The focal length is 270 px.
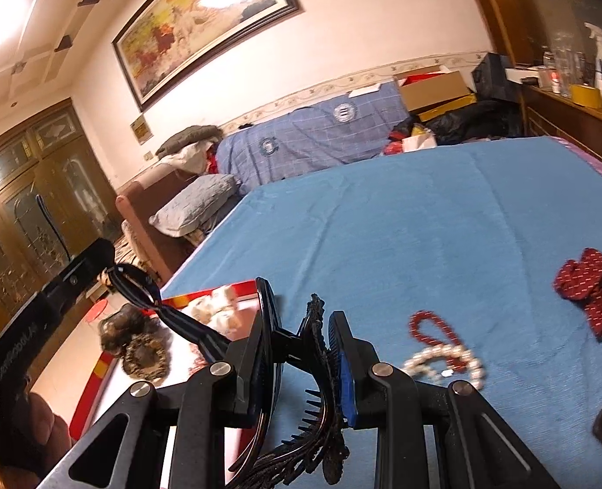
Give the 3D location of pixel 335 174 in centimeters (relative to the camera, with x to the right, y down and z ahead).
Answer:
(8.4, -17.1, 62.7)

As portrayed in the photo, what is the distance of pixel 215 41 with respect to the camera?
1587mm

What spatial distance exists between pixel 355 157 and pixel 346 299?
1377 mm

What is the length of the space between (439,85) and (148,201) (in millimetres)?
1893

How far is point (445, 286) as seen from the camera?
248 mm

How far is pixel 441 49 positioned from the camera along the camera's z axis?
1.195 m

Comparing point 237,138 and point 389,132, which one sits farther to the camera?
point 237,138

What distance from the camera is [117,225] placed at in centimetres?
317.0

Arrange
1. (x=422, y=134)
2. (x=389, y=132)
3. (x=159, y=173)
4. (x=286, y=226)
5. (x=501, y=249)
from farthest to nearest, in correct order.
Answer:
(x=159, y=173) → (x=389, y=132) → (x=422, y=134) → (x=286, y=226) → (x=501, y=249)

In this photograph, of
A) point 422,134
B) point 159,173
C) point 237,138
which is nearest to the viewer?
point 422,134

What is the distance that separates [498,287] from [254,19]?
2.134 meters

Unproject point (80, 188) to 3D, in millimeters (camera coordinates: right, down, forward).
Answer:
(-2992, -773, 2639)

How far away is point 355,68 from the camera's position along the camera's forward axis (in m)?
1.497

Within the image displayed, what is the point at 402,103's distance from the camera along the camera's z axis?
130.7cm

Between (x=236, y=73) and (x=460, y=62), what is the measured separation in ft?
5.459

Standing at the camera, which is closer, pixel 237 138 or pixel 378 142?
pixel 378 142

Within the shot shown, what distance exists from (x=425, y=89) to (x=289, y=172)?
1023 millimetres

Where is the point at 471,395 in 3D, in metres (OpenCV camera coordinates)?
(0.053, 0.046, 0.059)

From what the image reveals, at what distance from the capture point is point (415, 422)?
2.10 inches

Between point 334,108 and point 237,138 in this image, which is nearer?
point 334,108

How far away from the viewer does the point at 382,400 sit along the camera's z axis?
2.71 inches

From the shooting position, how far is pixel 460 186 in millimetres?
386

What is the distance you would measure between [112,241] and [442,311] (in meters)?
3.996
